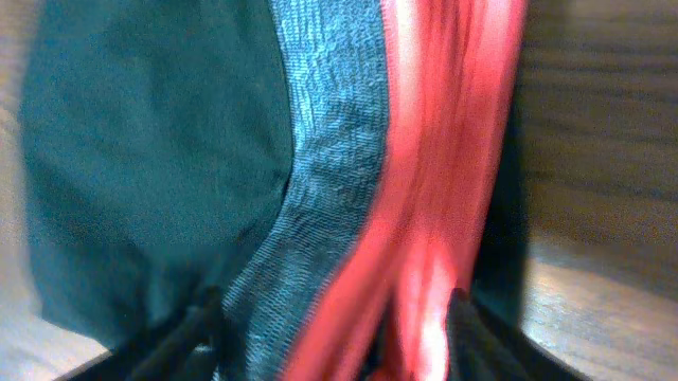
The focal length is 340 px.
Give the depth of pixel (577, 140) relative to the camera. [cm] Return JSON.

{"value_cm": 10.8}

Guess how far pixel (260, 269) is from the lens. [cm] Return JSON.

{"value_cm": 13.3}

Say whether pixel (278, 47) sits closer to the lens than pixel (202, 107) does. Return JSON.

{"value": true}

Which is farther from the spot the photo was taken from, pixel (51, 31) or pixel (382, 262)? Return JSON.

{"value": "pixel (51, 31)"}

Could you tell me how far apart pixel (260, 269) and pixel (278, 47) really are? [cm] Return JSON.

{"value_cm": 9.5}

distance from camera to pixel (551, 241)? [cm] Return JSON.

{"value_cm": 11.3}

